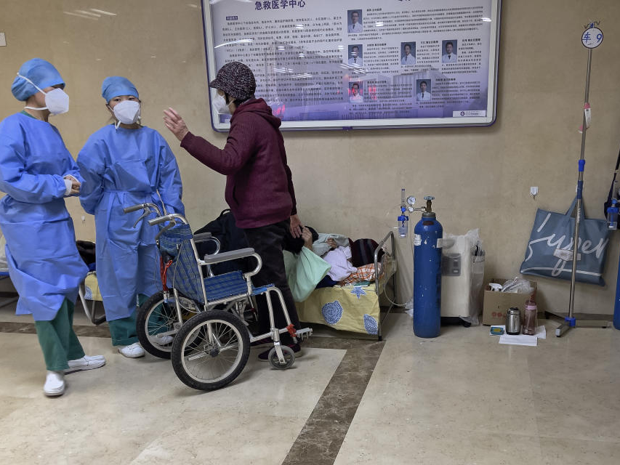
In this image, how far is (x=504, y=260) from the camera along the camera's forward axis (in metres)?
3.64

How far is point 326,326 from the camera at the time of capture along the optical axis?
3511mm

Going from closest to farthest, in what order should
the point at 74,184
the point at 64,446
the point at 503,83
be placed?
1. the point at 64,446
2. the point at 74,184
3. the point at 503,83

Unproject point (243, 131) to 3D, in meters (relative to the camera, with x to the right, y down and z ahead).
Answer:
(-0.33, -0.51, 2.75)

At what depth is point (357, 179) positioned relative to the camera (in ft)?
12.2

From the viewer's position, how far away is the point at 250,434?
225 centimetres

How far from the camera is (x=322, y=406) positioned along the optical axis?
2468 millimetres

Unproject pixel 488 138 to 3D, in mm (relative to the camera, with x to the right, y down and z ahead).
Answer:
(1137, -598, 3487)

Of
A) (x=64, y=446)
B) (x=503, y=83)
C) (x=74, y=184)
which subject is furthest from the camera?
(x=503, y=83)

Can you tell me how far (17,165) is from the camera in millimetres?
2504

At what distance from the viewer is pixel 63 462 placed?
211 cm

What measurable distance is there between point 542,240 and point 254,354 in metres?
1.92

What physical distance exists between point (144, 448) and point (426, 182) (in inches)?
92.5

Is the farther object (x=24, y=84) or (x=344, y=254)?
(x=344, y=254)

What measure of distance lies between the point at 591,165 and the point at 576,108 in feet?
1.19

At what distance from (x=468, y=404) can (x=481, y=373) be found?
0.35m

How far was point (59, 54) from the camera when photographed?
3952 millimetres

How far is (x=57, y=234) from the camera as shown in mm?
2658

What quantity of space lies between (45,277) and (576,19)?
327 centimetres

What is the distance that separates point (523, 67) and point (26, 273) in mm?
3014

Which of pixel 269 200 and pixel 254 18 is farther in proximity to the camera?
pixel 254 18

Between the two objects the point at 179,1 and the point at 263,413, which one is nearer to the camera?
the point at 263,413

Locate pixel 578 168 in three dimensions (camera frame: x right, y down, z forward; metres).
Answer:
(1.58, -0.37, 3.22)
